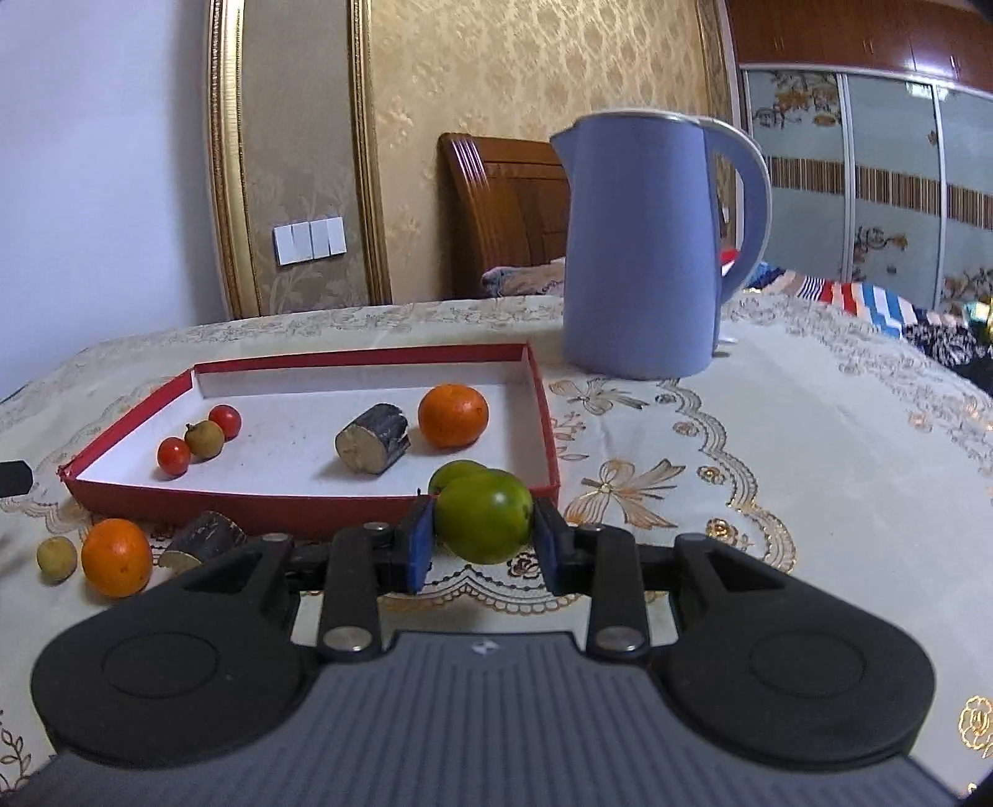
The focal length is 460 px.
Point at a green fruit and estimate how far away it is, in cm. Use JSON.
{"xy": [484, 515], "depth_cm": 12.9}
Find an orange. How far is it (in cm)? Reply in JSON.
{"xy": [453, 415], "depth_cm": 28.1}
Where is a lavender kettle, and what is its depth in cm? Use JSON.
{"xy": [639, 248], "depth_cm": 35.4}
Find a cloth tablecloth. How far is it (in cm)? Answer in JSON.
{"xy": [776, 434], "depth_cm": 28.0}
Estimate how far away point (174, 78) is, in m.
0.709
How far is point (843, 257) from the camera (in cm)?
247.9
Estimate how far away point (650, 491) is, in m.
0.240
